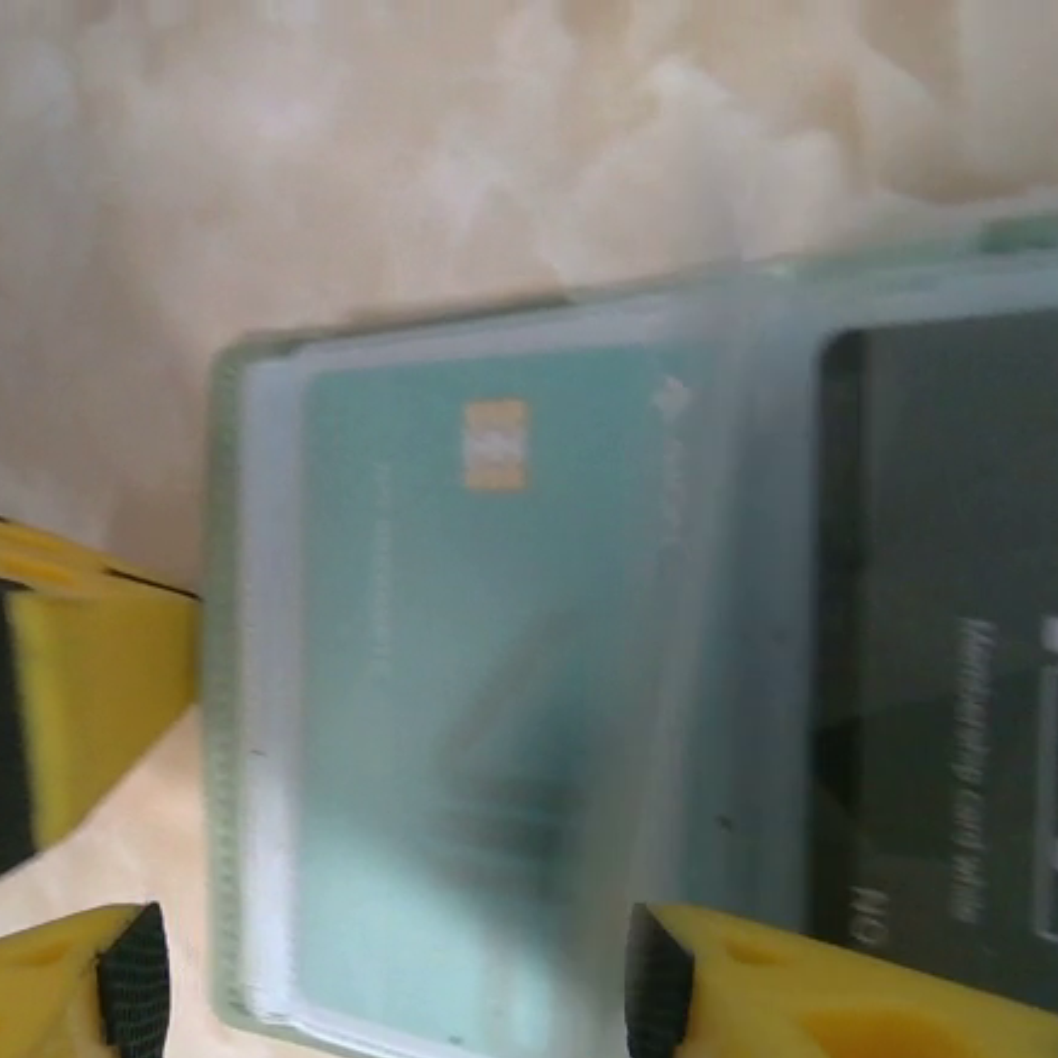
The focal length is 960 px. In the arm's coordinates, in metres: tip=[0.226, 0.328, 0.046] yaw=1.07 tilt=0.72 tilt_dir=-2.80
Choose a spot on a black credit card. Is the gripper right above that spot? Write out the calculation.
Black credit card: pixel (998, 703)
Where the gripper would land: (521, 881)
Offset right in the picture ≈ 0.050 m
Offset up in the picture ≈ 0.024 m
Picture right, in the arm's axes = (cos(yaw), sin(yaw)) = (cos(1.07), sin(1.07)) = (0.480, 0.877)
Picture up, in the arm's axes = (-sin(yaw), cos(yaw)) = (-0.877, 0.480)
Move = offset right * picture right + offset up * picture up = 0.050 * (0.480, 0.877) + 0.024 * (-0.877, 0.480) = (0.003, 0.055) m
Target = tip + move = (0.226, 0.328) + (0.003, 0.055) = (0.229, 0.383) m
Length of the move = sqrt(0.003^2 + 0.055^2) = 0.055 m
Lined up (within 0.02 m)? 0.055 >= 0.02, so no
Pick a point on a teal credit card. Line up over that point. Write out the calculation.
Teal credit card: pixel (466, 703)
Where the gripper would land: (521, 881)
Offset right in the picture ≈ -0.007 m
Offset up in the picture ≈ 0.021 m
Picture right, in the arm's axes = (cos(yaw), sin(yaw)) = (cos(1.07), sin(1.07)) = (0.480, 0.877)
Picture up, in the arm's axes = (-sin(yaw), cos(yaw)) = (-0.877, 0.480)
Move = offset right * picture right + offset up * picture up = -0.007 * (0.480, 0.877) + 0.021 * (-0.877, 0.480) = (-0.022, 0.004) m
Target = tip + move = (0.226, 0.328) + (-0.022, 0.004) = (0.204, 0.332) m
Length of the move = sqrt((-0.022)^2 + 0.004^2) = 0.022 m
Lined up before moving (within 0.02 m)? 0.022 >= 0.02, so no
